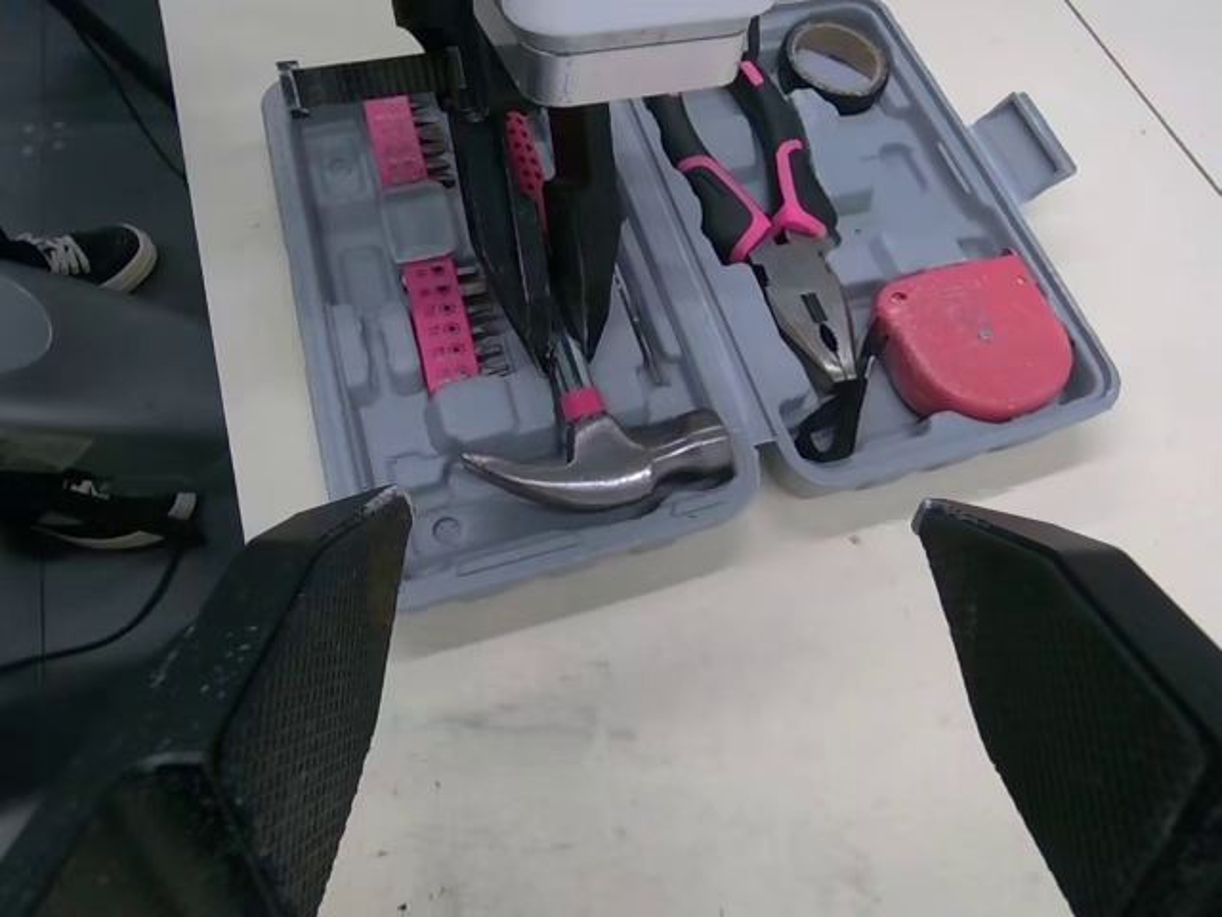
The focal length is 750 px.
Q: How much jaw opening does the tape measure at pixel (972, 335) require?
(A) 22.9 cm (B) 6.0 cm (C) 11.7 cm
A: B
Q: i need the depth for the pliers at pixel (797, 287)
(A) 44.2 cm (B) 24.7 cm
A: B
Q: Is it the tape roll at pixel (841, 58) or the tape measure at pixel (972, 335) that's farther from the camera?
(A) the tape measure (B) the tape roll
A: B
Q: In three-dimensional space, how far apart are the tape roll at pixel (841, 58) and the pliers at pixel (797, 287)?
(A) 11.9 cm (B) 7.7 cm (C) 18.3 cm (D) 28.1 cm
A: A
